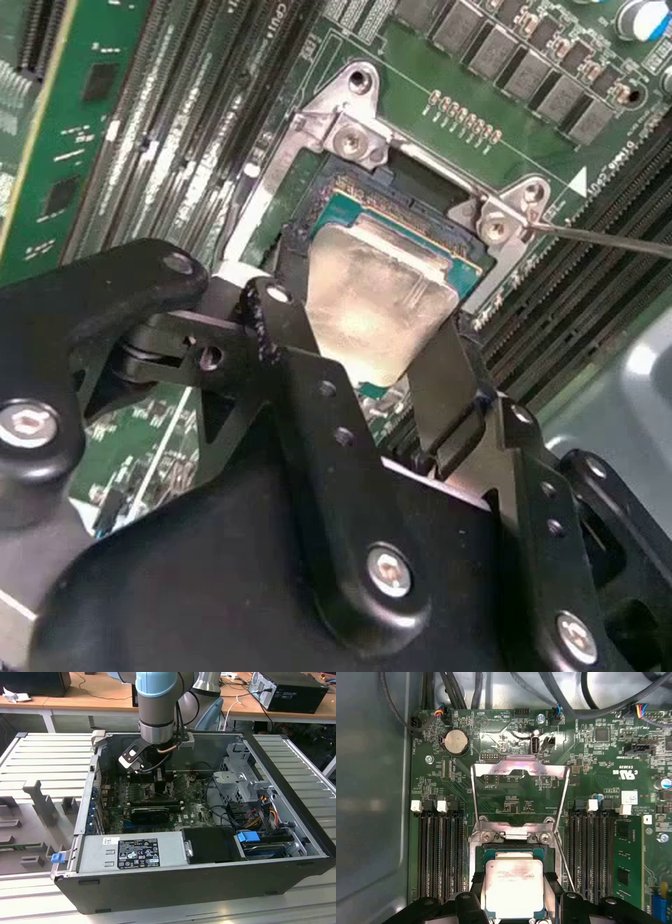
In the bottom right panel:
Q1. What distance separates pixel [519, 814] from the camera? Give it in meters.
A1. That's 0.174 m.

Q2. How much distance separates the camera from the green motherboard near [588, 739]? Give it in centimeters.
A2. The depth is 17.5 cm.

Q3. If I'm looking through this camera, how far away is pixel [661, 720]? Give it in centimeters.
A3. 17.3 cm or so.

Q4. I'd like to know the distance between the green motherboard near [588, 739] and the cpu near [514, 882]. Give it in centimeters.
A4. Estimated: 13.0 cm.

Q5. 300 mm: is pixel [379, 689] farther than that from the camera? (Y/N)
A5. N

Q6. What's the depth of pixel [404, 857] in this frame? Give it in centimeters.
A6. Roughly 17.1 cm.

